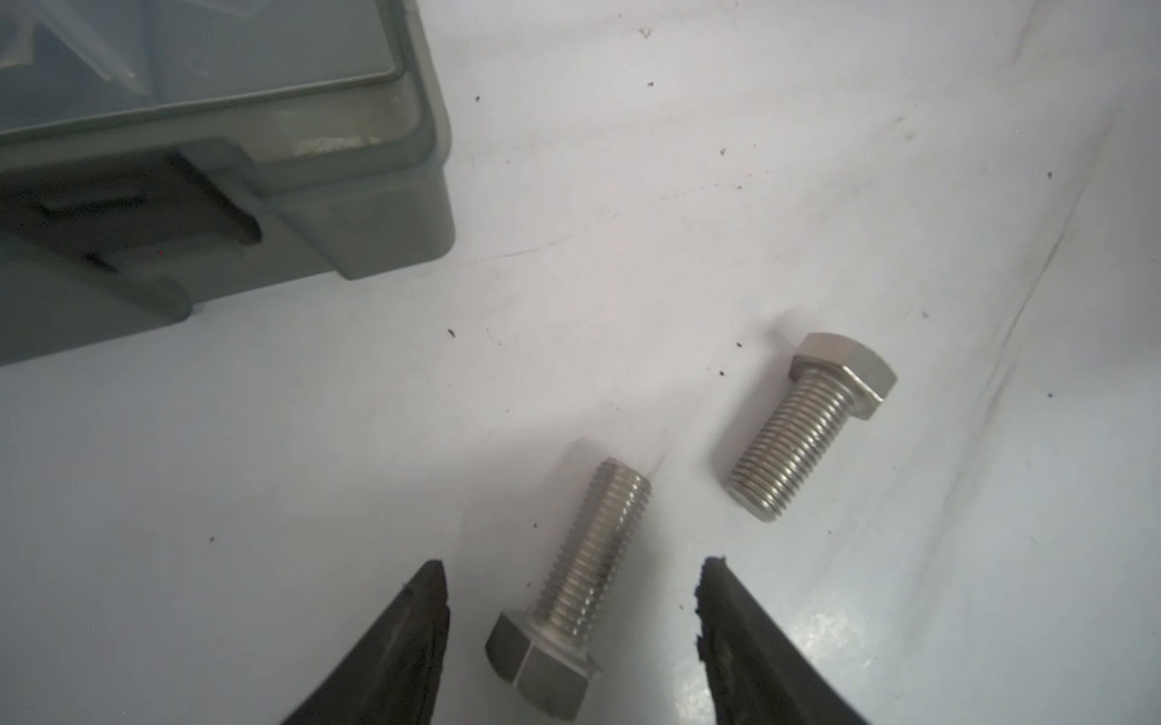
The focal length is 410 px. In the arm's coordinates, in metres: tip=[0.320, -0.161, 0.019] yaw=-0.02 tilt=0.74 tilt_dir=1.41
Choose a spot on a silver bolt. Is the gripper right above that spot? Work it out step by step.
Silver bolt: at (594, 553)
Spot straight below the gripper: (570, 588)
Error right in the image ~ 0.006 m
Error up in the image ~ 0.008 m
Image right, in the arm's axes = (cos(yaw), sin(yaw)) = (cos(-0.02), sin(-0.02)) = (1.000, -0.020)
Image up, in the arm's axes = (-sin(yaw), cos(yaw)) = (0.020, 1.000)
Move = error right * image right + error up * image up = 0.006 * (1.000, -0.020) + 0.008 * (0.020, 1.000) = (0.006, 0.008) m
Goal = tip + move = (0.320, -0.161) + (0.006, 0.008) = (0.326, -0.153) m
Length of the move = sqrt(0.006**2 + 0.008**2) = 0.010 m
Lined up (within 0.02 m)? 0.010 < 0.02, so yes
